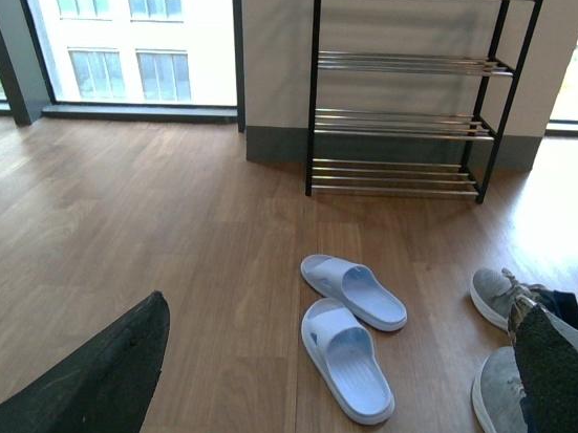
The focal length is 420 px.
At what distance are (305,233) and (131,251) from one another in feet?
1.322

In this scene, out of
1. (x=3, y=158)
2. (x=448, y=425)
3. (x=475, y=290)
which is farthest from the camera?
(x=3, y=158)

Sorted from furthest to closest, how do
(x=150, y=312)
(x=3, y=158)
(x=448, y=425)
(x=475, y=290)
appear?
(x=3, y=158), (x=475, y=290), (x=448, y=425), (x=150, y=312)

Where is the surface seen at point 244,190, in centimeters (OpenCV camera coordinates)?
(-12.6, -7.5, 121.0)

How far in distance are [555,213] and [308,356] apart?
2.730 feet

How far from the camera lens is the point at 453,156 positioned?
134.8 centimetres

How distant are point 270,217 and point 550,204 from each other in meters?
0.783

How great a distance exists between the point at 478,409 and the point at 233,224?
2.166 ft

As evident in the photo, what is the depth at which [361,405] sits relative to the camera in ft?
2.021

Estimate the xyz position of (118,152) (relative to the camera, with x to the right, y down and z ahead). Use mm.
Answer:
(-586, -220, 1445)

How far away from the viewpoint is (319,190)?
1211 millimetres

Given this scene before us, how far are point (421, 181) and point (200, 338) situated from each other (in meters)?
0.825

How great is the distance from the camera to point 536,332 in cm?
8.7

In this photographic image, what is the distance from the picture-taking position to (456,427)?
0.607 m

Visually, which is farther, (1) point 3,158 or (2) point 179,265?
(1) point 3,158

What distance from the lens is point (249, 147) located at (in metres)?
1.355

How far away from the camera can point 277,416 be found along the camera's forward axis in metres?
0.622

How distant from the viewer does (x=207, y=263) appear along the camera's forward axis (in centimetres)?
91.0

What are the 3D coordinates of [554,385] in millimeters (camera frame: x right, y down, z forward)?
(53, 33, 81)

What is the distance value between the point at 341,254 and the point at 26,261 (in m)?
0.692

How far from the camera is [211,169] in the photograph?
4.367ft

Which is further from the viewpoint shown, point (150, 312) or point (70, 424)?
point (150, 312)

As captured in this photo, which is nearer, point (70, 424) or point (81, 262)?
point (70, 424)
